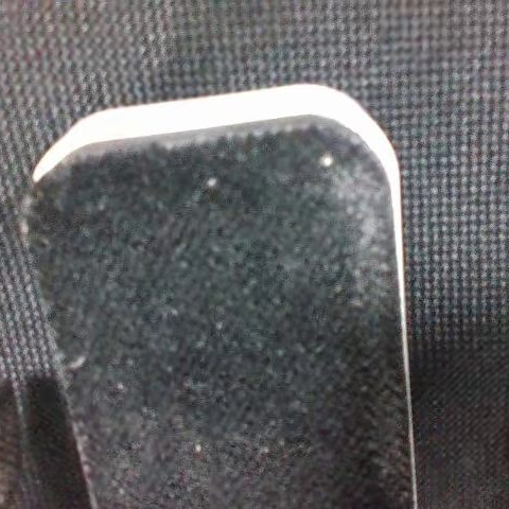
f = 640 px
Sideways and up-down adjustment to point the claw at the eraser at <223, 308> in millimetres? Return JSON. Use signs: + is right and down.
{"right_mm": -7, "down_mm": -31}

